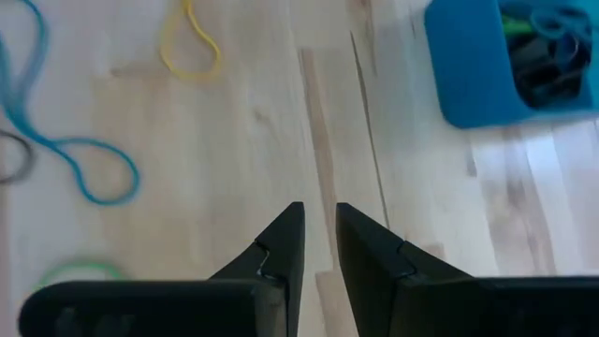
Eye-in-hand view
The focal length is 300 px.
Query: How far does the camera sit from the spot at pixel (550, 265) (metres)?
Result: 0.246 m
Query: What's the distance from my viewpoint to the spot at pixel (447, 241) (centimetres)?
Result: 22.6 cm
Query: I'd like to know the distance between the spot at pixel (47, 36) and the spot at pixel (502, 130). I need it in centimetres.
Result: 33.0 cm
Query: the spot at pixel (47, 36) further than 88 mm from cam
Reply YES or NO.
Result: YES
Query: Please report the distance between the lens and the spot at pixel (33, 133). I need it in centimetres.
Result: 17.0 cm
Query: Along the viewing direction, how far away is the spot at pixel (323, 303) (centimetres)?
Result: 19.7 cm
